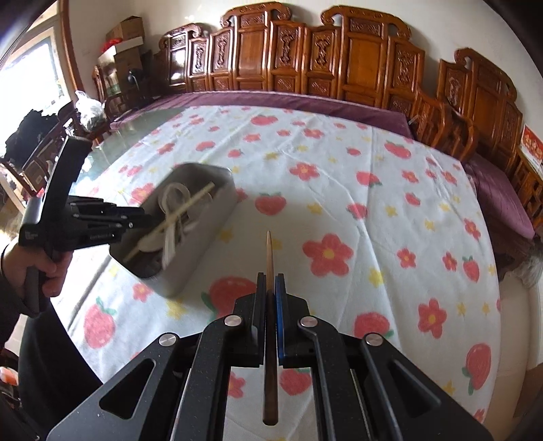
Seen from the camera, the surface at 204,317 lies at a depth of 23 cm.
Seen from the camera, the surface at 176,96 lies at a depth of 130 cm.
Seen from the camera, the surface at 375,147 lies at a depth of 44 cm.
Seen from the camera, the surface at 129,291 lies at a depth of 25 cm.
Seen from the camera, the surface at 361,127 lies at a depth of 52 cm.
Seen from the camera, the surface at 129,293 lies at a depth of 24 cm.
